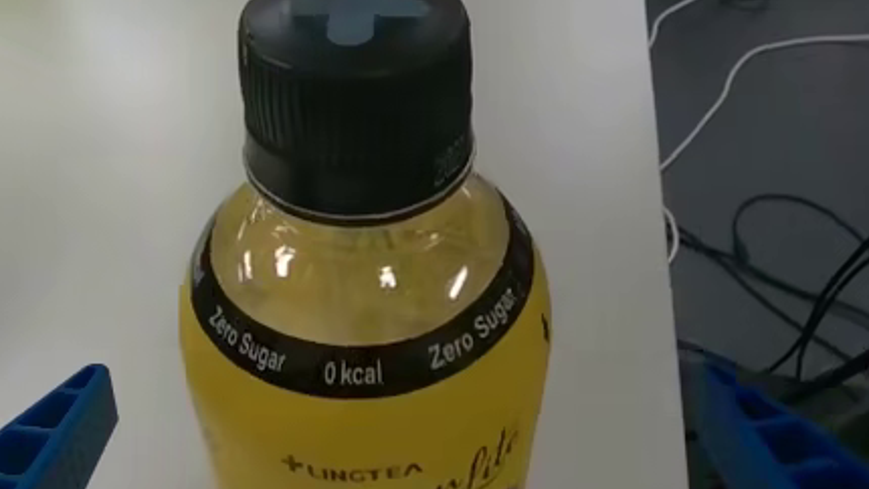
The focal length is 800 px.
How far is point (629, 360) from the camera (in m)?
0.308
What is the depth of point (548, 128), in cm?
42.2
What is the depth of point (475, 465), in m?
0.122
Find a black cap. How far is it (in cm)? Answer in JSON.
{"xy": [356, 77], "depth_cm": 9.1}
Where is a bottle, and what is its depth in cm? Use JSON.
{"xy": [360, 419], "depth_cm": 10.9}
